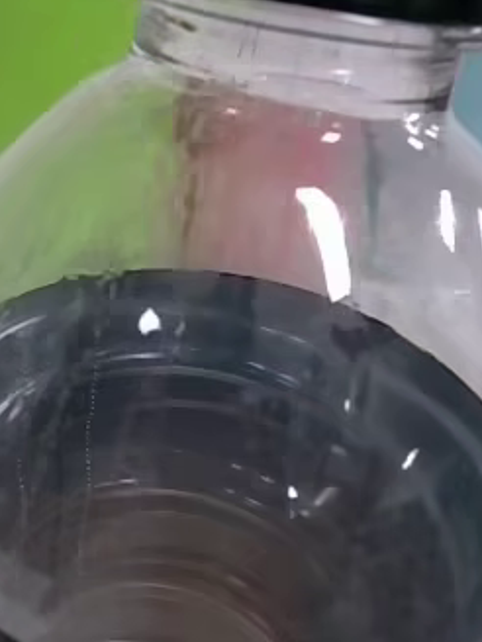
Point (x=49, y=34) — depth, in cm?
37.6 cm.

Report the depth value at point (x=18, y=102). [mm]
389 mm.

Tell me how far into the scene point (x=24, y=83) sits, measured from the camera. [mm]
385 mm.

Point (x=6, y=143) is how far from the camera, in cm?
39.8 cm.

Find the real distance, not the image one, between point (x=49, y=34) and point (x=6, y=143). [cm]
6.0 cm.

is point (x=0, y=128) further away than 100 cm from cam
No.

